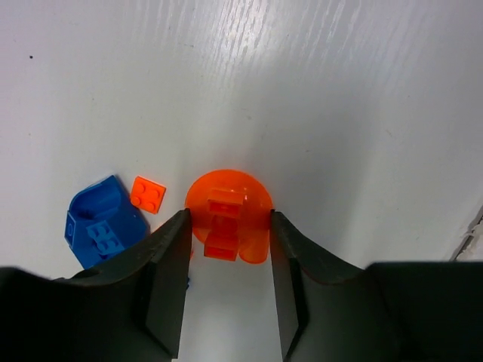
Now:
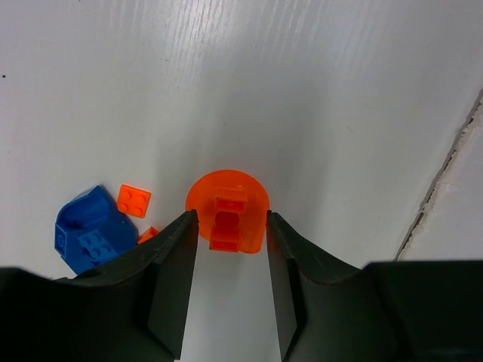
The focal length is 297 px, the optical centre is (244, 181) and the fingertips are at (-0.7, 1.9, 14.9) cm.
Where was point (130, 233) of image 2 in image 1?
[141, 228]
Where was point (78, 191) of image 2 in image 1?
[93, 180]
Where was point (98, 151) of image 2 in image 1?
[116, 140]
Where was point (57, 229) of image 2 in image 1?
[68, 217]
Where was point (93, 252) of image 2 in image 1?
[100, 244]
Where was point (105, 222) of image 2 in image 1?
[115, 214]
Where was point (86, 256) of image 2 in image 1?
[94, 247]
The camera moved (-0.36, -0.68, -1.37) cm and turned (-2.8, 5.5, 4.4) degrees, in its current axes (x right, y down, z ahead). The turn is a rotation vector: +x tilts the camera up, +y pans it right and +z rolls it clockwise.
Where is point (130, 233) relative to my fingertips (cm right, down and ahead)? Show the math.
In image 1: (141, 228)
Lens distortion: small
Corrected for the turn = (141, 228) rotated by (2.8, -5.5, -4.4) degrees = (112, 224)
Shift in x = 112 - 130 = -18 px
Pixels from centre = 112 - 244 = -132 px
Depth = (focal length * move right - pixels from centre * move ahead) / shift = (297 * (-0.36) - (-132) * (-1.37)) / (-18) = (-106.92 - 180.84) / (-18) = -287.76 / (-18) = 16.0 cm
Right of the camera = (x - centre x) * depth / focal length = (130 - 244) * 16.0 / 297 = -6.1 cm
Down from the camera = (y - centre y) * depth / focal length = (233 - 181) * 16.0 / 297 = 2.8 cm
From the fingertips = (right, down, depth) - fingertips = (-6.1, 2.8, 16.0) - (-0.7, 1.9, 14.9) = (-5.4, 0.9, 1.1) cm
If I closed now, would that point be between the fingertips? no
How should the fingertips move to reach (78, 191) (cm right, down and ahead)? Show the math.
In image 1: (93, 180)
Lens distortion: small
Corrected for the turn = (93, 180) rotated by (2.8, -5.5, -4.4) degrees = (55, 178)
Shift in x = 55 - 78 = -23 px
Pixels from centre = 55 - 244 = -189 px
Depth = (focal length * move right - pixels from centre * move ahead) / shift = (297 * (-0.36) - (-189) * (-1.37)) / (-23) = (-106.92 - 258.93) / (-23) = -365.85 / (-23) = 15.9 cm
Right of the camera = (x - centre x) * depth / focal length = (78 - 244) * 15.9 / 297 = -8.9 cm
Down from the camera = (y - centre y) * depth / focal length = (191 - 181) * 15.9 / 297 = 0.5 cm
From the fingertips = (right, down, depth) - fingertips = (-8.9, 0.5, 15.9) - (-0.7, 1.9, 14.9) = (-8.2, -1.4, 1.0) cm
If I closed now, would that point be between the fingertips? no
